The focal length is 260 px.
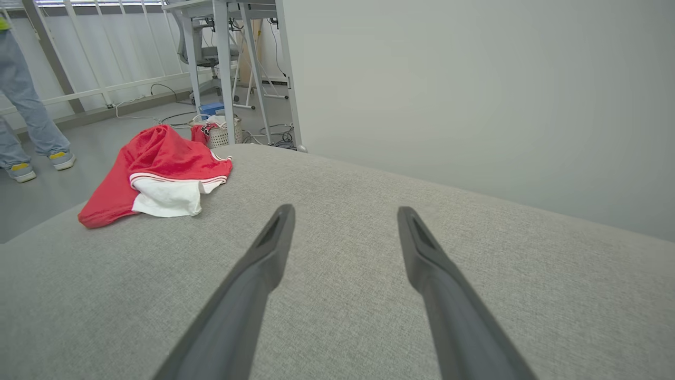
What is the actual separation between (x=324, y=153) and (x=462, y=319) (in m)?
0.765

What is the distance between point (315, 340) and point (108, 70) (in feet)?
10.257

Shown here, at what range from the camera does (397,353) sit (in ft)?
0.588

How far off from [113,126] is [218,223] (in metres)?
2.677

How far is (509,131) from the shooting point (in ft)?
1.571

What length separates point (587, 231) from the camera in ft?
0.937

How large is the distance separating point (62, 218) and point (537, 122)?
0.795 metres

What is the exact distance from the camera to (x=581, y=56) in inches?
14.64

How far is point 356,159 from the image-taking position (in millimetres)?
734

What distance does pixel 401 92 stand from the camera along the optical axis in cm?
56.9

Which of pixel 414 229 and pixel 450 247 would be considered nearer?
pixel 414 229

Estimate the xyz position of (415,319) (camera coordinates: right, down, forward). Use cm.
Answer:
(6.1, 10.1, 20.0)

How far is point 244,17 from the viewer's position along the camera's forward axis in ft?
3.967

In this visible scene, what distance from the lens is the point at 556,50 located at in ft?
1.266

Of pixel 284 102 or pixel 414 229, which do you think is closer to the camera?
pixel 414 229

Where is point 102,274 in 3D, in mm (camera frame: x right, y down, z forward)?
(-253, 92, 269)

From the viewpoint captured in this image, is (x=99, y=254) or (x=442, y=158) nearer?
(x=99, y=254)

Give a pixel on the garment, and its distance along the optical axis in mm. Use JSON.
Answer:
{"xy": [158, 169], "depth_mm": 389}
